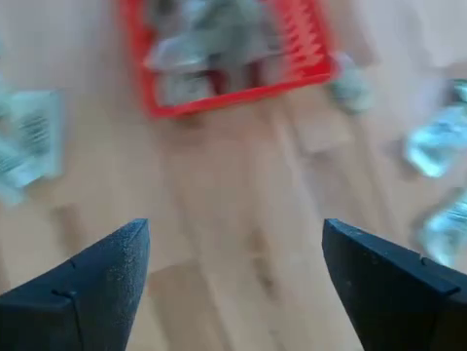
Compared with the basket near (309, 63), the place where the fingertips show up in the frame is lower.
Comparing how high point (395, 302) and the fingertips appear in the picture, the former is lower.
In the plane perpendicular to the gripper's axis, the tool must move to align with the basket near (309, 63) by 5.4cm to the right and 5.2cm up.
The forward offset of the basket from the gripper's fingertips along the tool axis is 12.0cm.
